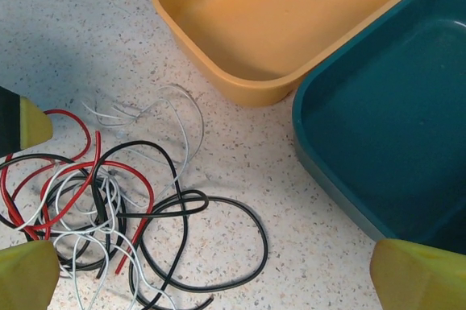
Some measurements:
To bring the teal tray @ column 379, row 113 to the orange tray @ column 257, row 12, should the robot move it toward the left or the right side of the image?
left
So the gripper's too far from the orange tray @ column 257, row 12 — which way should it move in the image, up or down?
up
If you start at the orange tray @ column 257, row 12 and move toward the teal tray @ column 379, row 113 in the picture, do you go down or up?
down
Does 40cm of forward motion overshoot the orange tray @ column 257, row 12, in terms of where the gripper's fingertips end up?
yes
